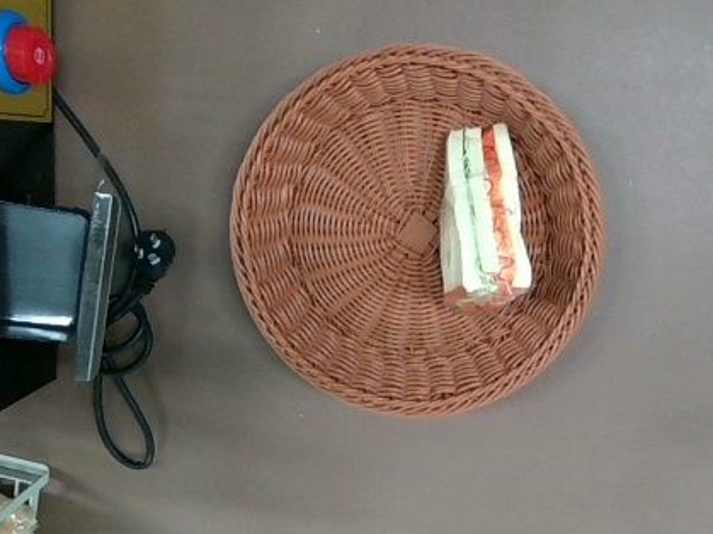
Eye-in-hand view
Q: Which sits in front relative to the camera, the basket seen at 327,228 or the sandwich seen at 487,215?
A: the sandwich
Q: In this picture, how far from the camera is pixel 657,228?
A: about 53.6 centimeters
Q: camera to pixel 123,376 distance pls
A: about 63.1 centimeters
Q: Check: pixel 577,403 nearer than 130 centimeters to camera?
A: yes
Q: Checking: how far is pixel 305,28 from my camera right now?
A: about 55.4 centimeters
